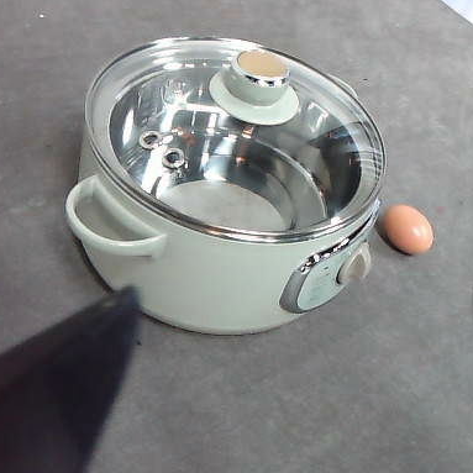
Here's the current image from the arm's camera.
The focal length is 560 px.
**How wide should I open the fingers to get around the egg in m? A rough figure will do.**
About 0.05 m.

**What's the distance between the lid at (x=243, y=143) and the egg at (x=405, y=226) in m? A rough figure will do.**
About 0.18 m.

